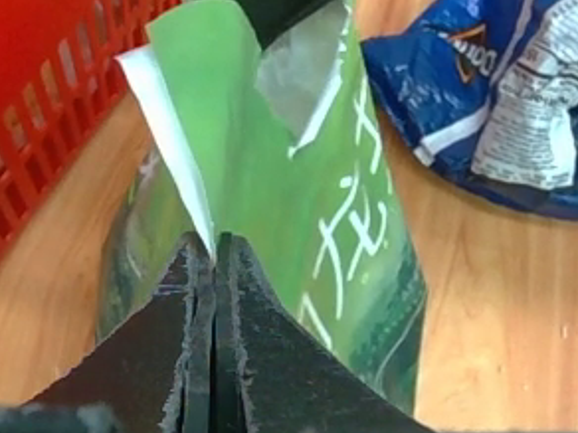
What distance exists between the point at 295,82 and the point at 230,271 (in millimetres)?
93

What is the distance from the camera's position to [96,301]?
44.9 centimetres

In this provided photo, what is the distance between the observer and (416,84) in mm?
473

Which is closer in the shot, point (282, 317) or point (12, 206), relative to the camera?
point (282, 317)

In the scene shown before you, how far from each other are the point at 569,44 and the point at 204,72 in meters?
0.291

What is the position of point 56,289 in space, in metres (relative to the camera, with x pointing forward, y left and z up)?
(0.465, 0.128, -0.040)

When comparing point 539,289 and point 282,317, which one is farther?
point 539,289

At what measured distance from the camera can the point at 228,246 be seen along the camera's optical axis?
0.137 metres

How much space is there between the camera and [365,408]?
0.081m

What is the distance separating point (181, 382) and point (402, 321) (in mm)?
216

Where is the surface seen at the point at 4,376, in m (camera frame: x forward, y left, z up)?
(0.442, 0.149, -0.083)

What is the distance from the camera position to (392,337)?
293 millimetres

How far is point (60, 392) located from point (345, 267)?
0.168 metres

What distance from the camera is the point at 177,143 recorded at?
0.147 m

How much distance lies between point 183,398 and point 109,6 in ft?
1.249

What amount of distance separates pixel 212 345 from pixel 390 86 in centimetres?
39.1

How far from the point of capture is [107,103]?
49.6 centimetres

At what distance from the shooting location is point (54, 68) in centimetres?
40.7

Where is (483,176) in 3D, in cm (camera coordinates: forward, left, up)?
(44.1, -9.7, 2.1)

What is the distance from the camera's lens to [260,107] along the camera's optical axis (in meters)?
0.185
